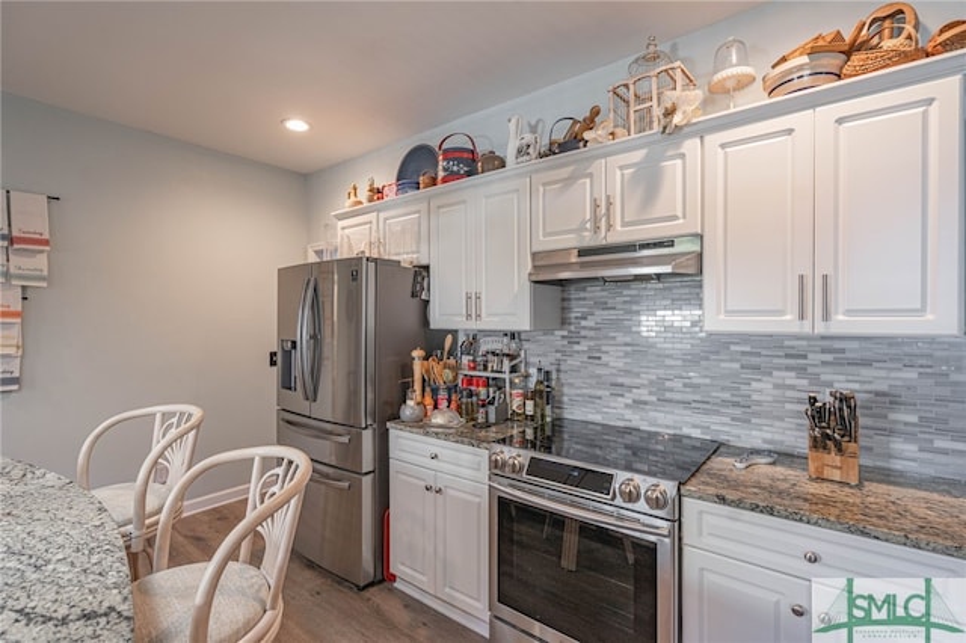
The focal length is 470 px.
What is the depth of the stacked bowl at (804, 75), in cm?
160.8
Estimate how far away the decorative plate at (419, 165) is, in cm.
319.3
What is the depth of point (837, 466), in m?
1.564
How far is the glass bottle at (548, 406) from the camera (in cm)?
253.9
